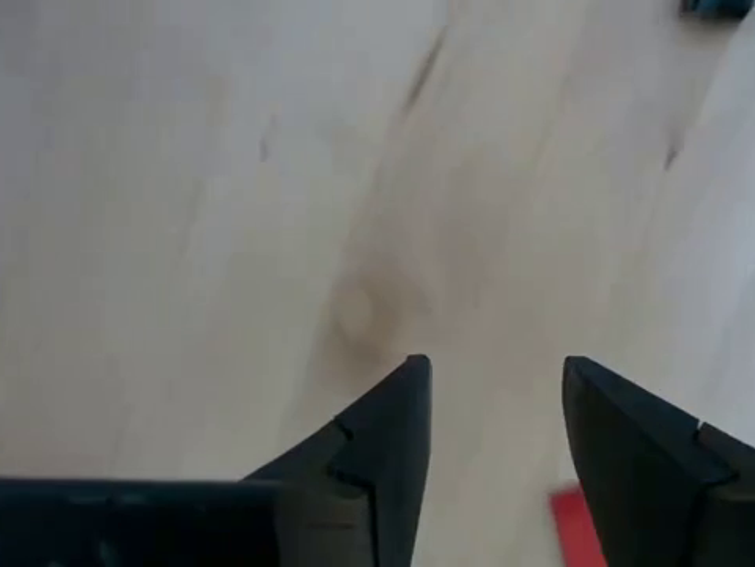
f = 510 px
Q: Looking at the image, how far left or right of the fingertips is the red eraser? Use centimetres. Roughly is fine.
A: 4cm right
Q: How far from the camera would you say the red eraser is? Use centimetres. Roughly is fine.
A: ~19cm
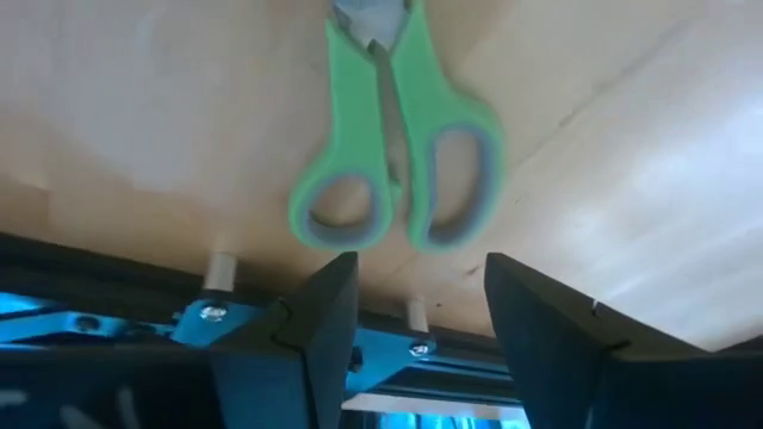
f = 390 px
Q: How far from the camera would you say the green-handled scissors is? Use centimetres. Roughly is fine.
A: ~12cm
